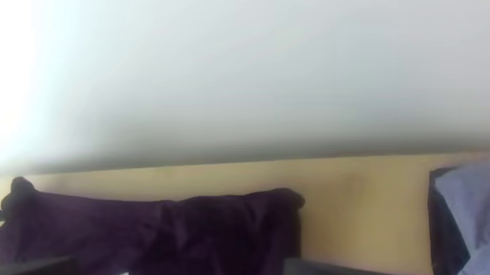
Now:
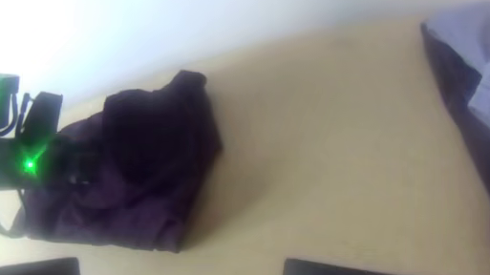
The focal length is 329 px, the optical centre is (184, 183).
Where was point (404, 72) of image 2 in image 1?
[404, 220]
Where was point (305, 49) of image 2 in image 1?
[319, 174]
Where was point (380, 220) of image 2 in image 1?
out of view
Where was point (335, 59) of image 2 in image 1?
[345, 194]
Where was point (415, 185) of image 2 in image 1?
out of view
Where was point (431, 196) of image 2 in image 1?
out of view
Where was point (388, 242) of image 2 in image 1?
out of view
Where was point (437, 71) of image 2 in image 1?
[433, 226]
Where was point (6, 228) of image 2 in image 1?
out of view
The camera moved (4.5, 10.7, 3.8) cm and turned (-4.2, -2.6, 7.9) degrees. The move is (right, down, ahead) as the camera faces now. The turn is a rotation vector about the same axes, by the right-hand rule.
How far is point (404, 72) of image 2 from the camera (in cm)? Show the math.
Same point in image 1: (404, 220)
Lens distortion: too large to triangulate
Depth by eye ≈ 29.0 cm
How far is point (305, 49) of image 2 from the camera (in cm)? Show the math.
Same point in image 1: (319, 174)
Lens distortion: too large to triangulate
Depth by eye ≈ 38.7 cm
